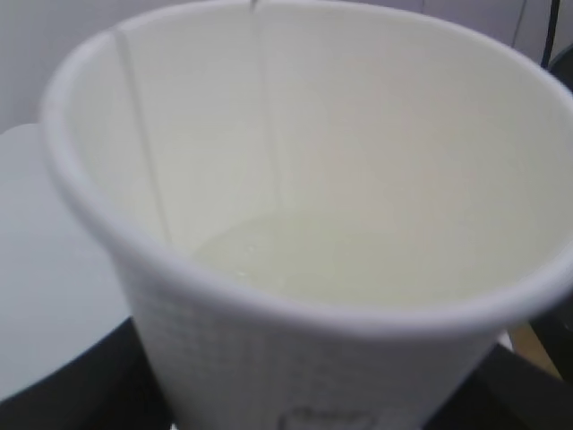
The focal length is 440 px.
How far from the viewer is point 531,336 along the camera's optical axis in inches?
12.93

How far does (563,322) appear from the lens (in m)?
0.318

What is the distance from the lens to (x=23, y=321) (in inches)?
13.46

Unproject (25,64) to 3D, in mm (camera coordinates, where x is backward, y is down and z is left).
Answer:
(-520, -158, 305)

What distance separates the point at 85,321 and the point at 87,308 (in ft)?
0.041

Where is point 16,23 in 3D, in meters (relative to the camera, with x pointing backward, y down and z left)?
(-0.496, -0.198, 0.302)

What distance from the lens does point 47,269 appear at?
38.4 cm

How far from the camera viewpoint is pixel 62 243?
0.409 meters

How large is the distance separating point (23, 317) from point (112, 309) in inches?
2.59

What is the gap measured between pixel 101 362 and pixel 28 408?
1.1 cm

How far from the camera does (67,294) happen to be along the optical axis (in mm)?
364

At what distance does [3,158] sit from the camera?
51.9 cm

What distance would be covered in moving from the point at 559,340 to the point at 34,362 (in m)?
0.372

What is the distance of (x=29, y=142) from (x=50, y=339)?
31.2cm

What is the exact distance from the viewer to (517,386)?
0.208 feet

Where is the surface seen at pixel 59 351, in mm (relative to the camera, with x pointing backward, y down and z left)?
(-323, 110, 165)

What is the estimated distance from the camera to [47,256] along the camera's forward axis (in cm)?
39.5
